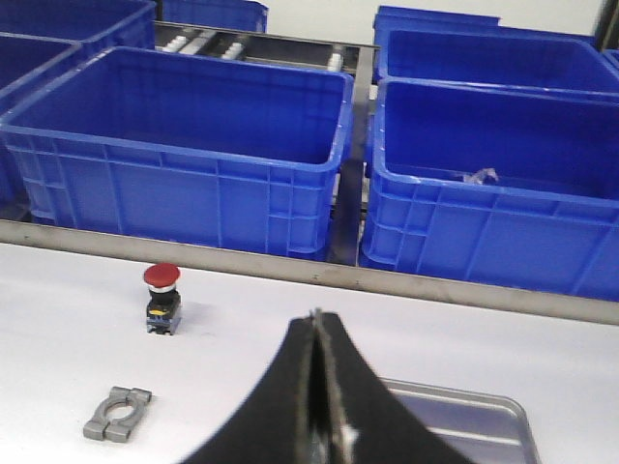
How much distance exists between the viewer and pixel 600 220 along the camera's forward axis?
538mm

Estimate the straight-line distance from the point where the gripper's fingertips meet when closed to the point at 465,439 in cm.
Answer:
39.9

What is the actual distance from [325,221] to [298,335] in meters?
0.527

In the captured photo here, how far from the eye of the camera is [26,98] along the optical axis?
2.251 feet

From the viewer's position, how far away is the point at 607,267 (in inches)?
22.78

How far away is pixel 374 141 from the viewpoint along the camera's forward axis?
607 mm

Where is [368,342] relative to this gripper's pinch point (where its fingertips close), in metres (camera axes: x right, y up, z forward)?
(0.068, -0.109, 0.436)

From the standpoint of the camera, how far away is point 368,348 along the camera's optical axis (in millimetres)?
543

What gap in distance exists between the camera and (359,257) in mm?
644

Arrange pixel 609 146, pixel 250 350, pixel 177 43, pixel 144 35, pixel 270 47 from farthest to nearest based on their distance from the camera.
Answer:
pixel 270 47
pixel 177 43
pixel 144 35
pixel 609 146
pixel 250 350

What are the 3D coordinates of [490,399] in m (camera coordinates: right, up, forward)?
(0.185, -0.179, 0.481)

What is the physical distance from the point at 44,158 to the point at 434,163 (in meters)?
0.611

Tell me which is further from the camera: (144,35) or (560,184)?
(144,35)

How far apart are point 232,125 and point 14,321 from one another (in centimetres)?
47.2

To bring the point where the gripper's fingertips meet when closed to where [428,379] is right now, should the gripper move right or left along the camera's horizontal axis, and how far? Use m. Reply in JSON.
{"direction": "right", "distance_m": 0.128}

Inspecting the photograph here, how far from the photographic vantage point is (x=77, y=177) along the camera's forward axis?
0.607m

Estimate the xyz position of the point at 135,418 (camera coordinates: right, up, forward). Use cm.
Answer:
(-15.4, -17.8, 43.3)

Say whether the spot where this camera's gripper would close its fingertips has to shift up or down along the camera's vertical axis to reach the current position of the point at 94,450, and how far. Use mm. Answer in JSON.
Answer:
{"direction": "down", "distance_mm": 165}

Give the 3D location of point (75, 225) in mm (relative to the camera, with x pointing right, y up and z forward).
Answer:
(-316, -7, 658)

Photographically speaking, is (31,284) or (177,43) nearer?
(31,284)

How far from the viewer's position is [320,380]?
0.091 metres

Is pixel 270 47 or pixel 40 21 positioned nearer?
pixel 40 21

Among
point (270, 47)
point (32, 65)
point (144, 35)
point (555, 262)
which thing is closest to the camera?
point (555, 262)

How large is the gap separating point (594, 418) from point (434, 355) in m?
0.163

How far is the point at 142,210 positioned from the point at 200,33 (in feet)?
3.055

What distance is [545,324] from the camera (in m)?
0.605

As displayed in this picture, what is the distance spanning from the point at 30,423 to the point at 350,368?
0.455 meters
